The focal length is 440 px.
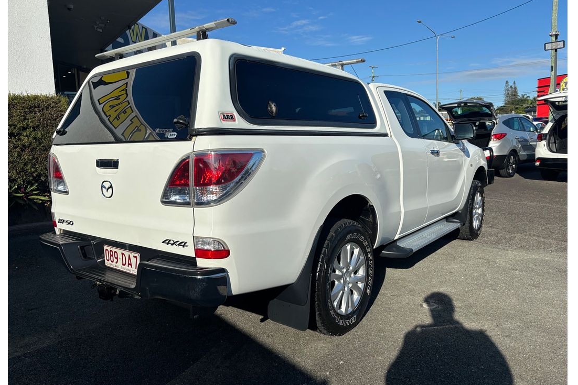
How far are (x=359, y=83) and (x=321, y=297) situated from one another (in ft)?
6.59

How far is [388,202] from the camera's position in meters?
3.82

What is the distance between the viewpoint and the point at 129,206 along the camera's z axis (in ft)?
8.90

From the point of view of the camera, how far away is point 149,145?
2579 millimetres

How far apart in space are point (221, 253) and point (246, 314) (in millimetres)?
1381

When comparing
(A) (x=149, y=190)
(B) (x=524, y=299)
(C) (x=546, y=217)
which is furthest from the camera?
(C) (x=546, y=217)

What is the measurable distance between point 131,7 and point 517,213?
11.2 m

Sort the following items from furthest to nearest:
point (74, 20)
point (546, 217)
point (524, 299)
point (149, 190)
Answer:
point (74, 20) > point (546, 217) > point (524, 299) > point (149, 190)

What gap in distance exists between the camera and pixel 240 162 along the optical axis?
242cm

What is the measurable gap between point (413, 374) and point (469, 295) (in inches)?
60.9

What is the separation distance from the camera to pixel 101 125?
2.99 metres

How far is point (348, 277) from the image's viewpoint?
326cm

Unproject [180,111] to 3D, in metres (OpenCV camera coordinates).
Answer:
(-0.65, -0.49, 2.61)

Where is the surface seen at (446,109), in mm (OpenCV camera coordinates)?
(3814, -2025, 10595)

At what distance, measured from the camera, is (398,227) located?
13.5ft

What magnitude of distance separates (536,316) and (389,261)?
5.53 ft

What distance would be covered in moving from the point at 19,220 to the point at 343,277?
18.9 feet

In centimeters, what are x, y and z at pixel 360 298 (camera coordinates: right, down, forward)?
(56, 83, 341)

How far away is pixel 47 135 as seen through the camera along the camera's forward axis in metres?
6.80

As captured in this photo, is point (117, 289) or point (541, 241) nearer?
point (117, 289)

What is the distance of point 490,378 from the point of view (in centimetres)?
271

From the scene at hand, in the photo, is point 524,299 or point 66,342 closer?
point 66,342

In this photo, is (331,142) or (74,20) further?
(74,20)
